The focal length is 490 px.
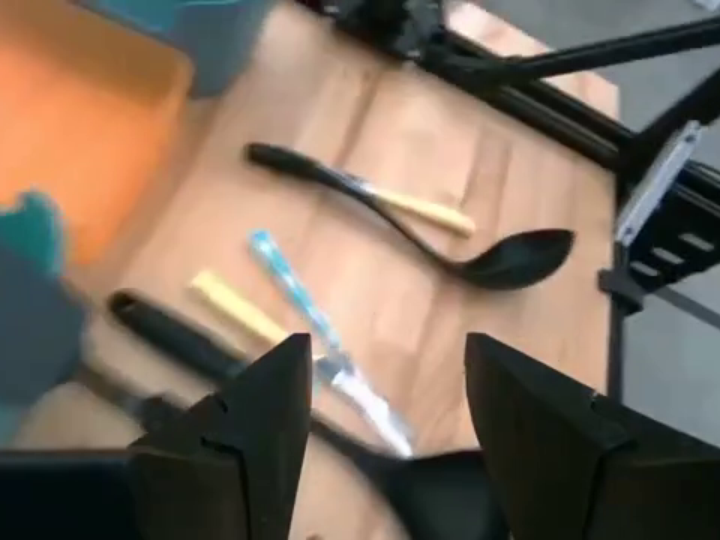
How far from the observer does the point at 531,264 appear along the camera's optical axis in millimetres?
447

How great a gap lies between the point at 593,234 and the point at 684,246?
0.217m

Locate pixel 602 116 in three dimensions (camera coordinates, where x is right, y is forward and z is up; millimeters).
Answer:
(323, 656, 205)

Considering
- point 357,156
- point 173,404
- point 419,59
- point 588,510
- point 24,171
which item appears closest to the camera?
point 588,510

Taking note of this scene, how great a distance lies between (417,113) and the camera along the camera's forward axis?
0.565 m

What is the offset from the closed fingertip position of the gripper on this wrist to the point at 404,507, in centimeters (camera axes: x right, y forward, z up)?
(2.5, 24.2, -15.3)

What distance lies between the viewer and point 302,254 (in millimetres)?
433

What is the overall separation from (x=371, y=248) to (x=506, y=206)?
184 millimetres

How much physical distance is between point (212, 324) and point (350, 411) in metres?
0.129

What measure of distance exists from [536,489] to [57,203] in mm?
411

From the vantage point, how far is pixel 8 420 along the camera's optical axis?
0.969 feet

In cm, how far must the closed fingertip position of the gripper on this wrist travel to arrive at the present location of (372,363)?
30.8

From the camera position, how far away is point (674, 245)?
0.695 meters

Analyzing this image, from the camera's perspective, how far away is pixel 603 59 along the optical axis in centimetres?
52.9

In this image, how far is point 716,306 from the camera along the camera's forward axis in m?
1.941

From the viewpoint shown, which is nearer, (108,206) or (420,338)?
(108,206)

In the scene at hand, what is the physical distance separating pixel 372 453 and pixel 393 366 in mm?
78

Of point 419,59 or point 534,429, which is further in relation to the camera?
point 419,59

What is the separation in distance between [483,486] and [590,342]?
224 mm

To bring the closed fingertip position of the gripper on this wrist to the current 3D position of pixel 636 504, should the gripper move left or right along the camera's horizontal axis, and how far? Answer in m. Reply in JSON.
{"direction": "right", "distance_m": 0.023}

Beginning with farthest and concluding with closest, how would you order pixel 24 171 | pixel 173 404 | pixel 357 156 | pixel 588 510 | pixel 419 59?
pixel 419 59
pixel 357 156
pixel 24 171
pixel 173 404
pixel 588 510

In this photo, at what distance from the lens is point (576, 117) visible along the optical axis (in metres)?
0.644

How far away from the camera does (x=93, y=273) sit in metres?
0.363

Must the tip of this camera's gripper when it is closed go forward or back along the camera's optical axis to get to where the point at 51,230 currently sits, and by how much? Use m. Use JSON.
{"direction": "forward", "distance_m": 0.141}

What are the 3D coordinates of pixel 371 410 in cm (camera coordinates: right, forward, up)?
(0.9, 39.3, -11.4)

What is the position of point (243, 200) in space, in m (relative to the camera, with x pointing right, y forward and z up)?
(-0.105, 0.436, 0.063)
